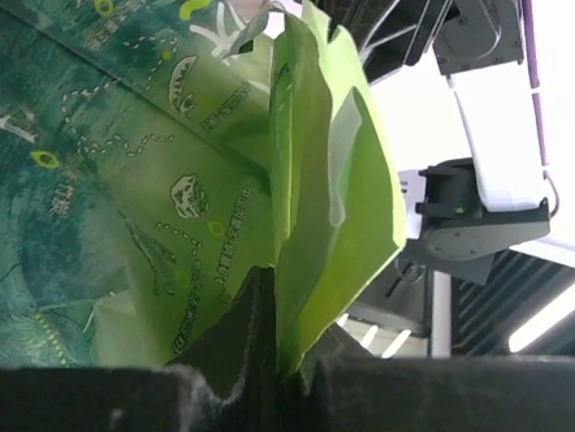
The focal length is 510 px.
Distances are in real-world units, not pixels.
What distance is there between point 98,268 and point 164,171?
0.040 m

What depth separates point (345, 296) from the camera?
0.090m

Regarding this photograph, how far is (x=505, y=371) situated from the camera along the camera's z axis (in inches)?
1.33

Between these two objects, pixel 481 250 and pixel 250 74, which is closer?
pixel 250 74

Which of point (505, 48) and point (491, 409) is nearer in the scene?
point (491, 409)

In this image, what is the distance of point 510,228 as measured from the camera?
1.614 feet

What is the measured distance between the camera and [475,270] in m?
0.566

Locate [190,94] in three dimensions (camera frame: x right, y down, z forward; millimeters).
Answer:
(-34, -42, 176)

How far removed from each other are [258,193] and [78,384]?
0.467 feet

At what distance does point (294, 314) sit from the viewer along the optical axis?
95 millimetres

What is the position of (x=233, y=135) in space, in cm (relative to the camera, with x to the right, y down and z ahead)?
(-1.9, -2.8, 18.0)

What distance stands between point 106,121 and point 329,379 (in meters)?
0.139

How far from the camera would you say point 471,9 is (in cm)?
31.4

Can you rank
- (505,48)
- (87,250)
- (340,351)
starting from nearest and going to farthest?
(340,351) < (87,250) < (505,48)

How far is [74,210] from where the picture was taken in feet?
0.439

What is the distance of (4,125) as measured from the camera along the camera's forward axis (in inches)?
5.07

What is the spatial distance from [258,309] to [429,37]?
0.215m

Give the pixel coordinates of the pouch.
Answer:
(132,151)
